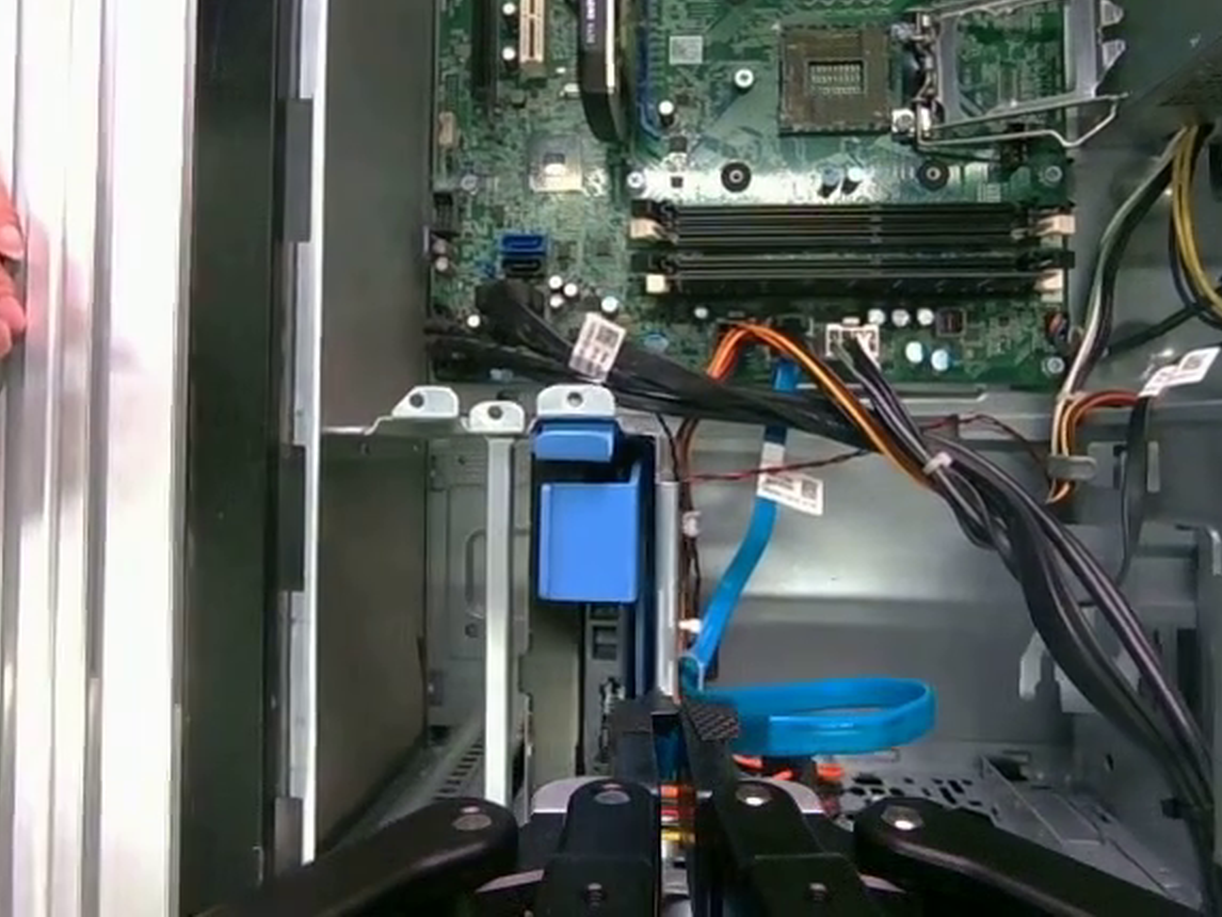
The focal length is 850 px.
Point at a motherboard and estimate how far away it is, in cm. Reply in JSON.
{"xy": [687, 111], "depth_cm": 33.4}
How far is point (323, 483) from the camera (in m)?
0.188
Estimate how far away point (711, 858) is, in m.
0.110
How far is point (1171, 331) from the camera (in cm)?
32.2
